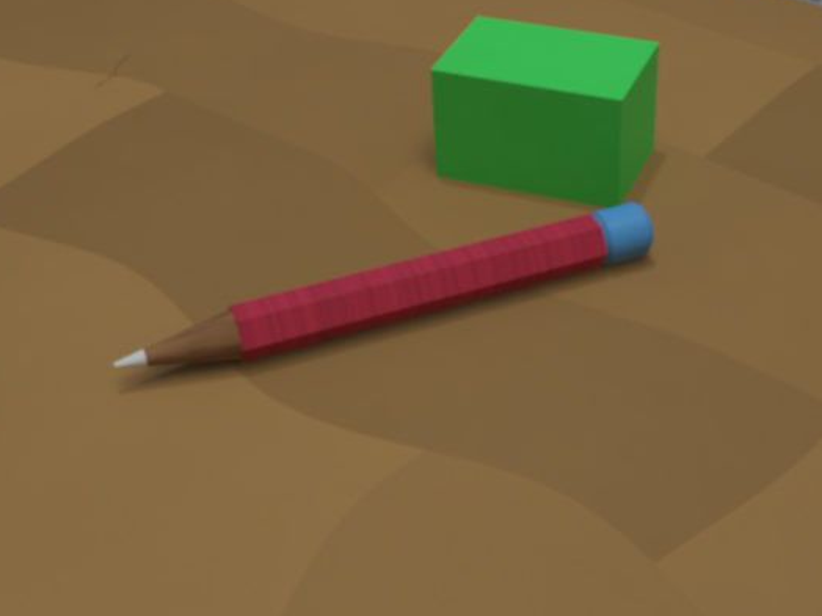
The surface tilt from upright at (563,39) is 90°.
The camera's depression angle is 37°.
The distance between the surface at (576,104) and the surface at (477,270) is 3.6 centimetres.
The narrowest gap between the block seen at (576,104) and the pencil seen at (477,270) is 0.8 centimetres.
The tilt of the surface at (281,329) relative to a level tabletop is 60°.
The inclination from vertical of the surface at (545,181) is 0°.
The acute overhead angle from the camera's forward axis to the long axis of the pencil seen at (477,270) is 72°.
